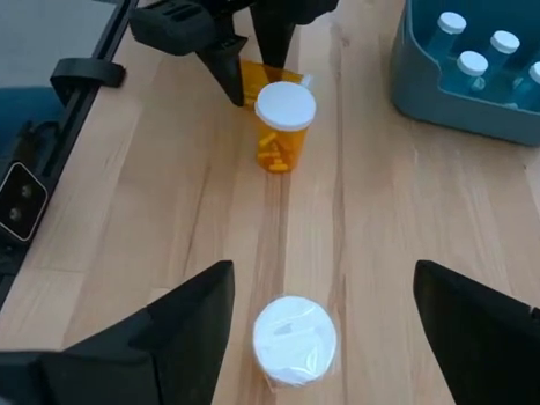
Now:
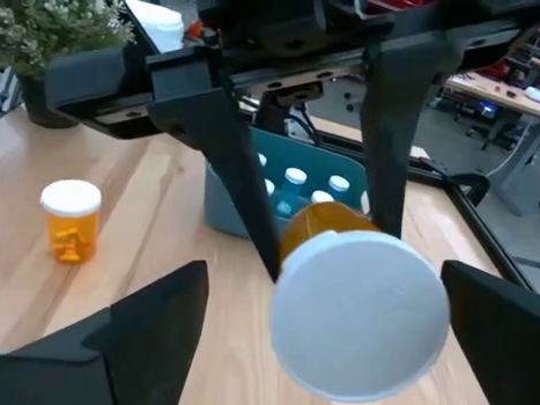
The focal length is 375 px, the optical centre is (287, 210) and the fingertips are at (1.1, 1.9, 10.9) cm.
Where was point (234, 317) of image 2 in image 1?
[453, 221]
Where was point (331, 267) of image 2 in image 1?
out of view
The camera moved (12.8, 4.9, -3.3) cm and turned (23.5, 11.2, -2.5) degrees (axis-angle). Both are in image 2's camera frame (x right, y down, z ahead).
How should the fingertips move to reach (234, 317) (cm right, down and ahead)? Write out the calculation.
In image 1: (453, 221)
Lens distortion: small
With the camera's turn undone = (453, 221) rotated by (-23.5, -11.2, 2.5) degrees = (379, 386)
Parallax in x = 379 - 234 = 145 px
Pixels from centre = 379 - 287 = 92 px
Depth = (focal length * move right - pixels from centre * move ahead) / parallax = (375 * 12.8 - 92 * (-3.3)) / 145 = (4800 - (-303.6)) / 145 = 5103.6 / 145 = 35.2 cm
Right of the camera = (x - centre x) * depth / focal length = (234 - 287) * 35.2 / 375 = -5.0 cm
Down from the camera = (y - centre y) * depth / focal length = (317 - 210) * 35.2 / 375 = 10.0 cm
From the fingertips = (right, down, depth) - fingertips = (-5.0, 10.0, 35.2) - (1.1, 1.9, 10.9) = (-6.1, 8.1, 24.3) cm
Is that point where the fingertips would close? no
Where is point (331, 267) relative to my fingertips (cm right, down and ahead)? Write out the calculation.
In image 1: out of view, so can't triangulate
Depth ≈ 8.9 cm
Right of the camera = (x - centre x) * depth / focal length = (331 - 287) * 8.9 / 375 = 1.0 cm
Down from the camera = (y - centre y) * depth / focal length = (267 - 210) * 8.9 / 375 = 1.4 cm
From the fingertips = (right, down, depth) - fingertips = (1.0, 1.4, 8.9) - (1.1, 1.9, 10.9) = (-0.1, -0.5, -2.0) cm
Is that point where the fingertips would close? maybe
